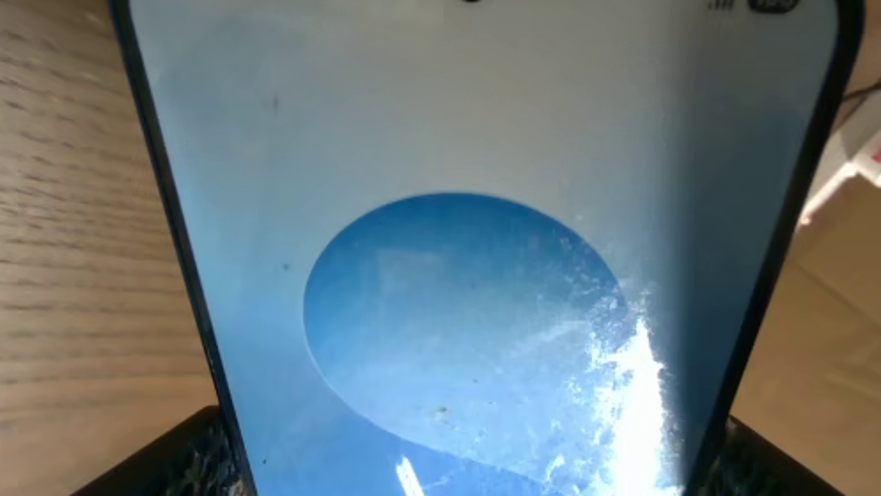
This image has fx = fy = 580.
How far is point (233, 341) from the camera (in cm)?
7.8
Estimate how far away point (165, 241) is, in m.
0.135
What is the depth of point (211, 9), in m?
0.059
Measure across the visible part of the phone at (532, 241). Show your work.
True size ≈ 7.4 cm
Endpoints: (173, 238), (785, 244)
Apparent size = √((785 - 173)² + (244 - 238)²) = 612 px
